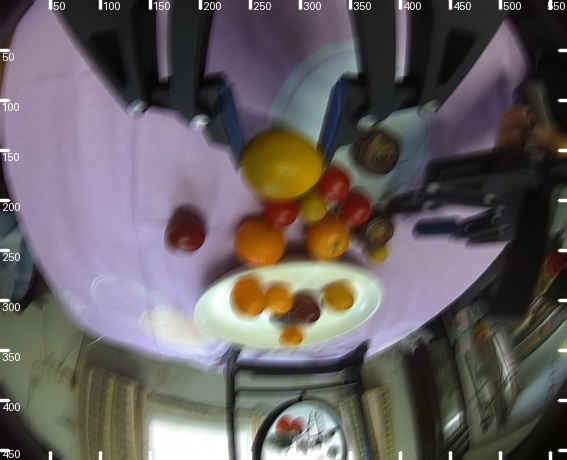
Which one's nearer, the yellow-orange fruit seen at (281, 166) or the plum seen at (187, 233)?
the yellow-orange fruit
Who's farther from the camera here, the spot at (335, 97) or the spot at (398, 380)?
the spot at (398, 380)
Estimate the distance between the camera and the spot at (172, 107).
about 64 mm
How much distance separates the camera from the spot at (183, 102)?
about 62 mm
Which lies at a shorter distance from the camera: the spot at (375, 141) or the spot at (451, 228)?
the spot at (375, 141)
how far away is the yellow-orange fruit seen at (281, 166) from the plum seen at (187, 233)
about 118 mm
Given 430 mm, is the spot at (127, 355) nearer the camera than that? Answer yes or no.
no
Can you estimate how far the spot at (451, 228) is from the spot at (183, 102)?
about 233 mm
